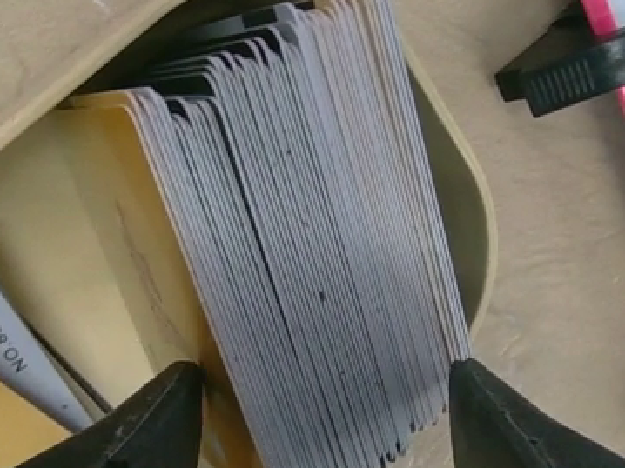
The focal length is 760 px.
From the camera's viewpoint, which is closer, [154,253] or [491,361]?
[154,253]

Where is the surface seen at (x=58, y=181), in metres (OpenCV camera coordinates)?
(-0.056, -0.011, 0.171)

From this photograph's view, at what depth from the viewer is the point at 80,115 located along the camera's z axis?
5.73 inches

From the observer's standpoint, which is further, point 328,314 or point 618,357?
point 618,357

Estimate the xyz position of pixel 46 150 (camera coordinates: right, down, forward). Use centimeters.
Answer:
(-5.8, -1.8, 16.9)

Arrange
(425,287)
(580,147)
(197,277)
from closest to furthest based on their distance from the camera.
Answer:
(197,277)
(425,287)
(580,147)

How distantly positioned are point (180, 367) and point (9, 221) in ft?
0.194

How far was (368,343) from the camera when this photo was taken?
144 millimetres

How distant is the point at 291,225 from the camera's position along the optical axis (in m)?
0.133

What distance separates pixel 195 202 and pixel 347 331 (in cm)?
3.8

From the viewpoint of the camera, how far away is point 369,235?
0.141m

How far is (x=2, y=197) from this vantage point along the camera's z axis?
0.546 feet

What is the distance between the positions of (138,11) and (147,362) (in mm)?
82

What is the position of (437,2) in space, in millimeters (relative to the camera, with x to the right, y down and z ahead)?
(33, -61, 205)

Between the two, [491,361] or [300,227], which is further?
[491,361]

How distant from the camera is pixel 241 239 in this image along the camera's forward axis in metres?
0.130

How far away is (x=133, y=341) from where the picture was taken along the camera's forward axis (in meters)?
0.185

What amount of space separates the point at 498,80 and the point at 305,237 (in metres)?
0.101

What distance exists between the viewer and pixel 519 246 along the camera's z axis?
232 millimetres

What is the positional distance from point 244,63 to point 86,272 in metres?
0.075

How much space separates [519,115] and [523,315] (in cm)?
6.2

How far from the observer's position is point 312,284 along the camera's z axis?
0.137 m

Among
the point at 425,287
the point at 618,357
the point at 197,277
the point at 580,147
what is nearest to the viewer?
the point at 197,277
